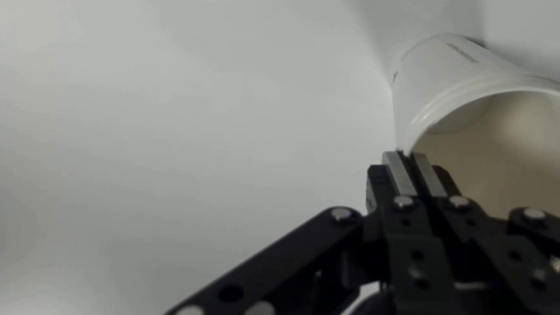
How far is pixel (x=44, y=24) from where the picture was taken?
24.4 cm.
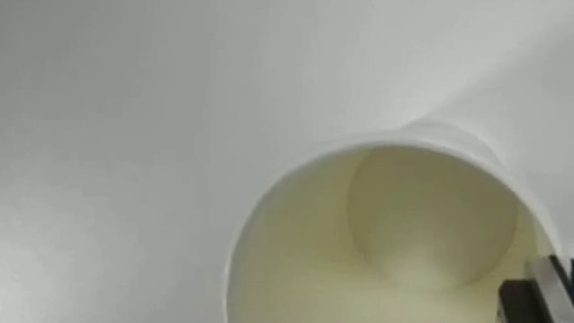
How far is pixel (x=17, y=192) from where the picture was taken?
30.6 cm.
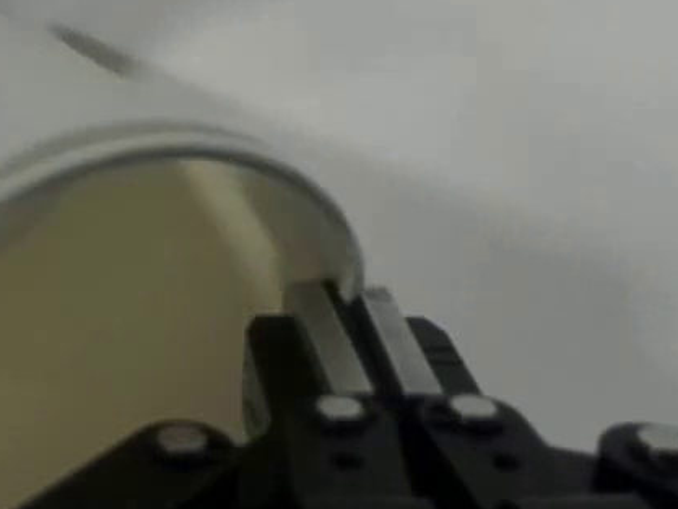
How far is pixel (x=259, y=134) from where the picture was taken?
21.4 cm.
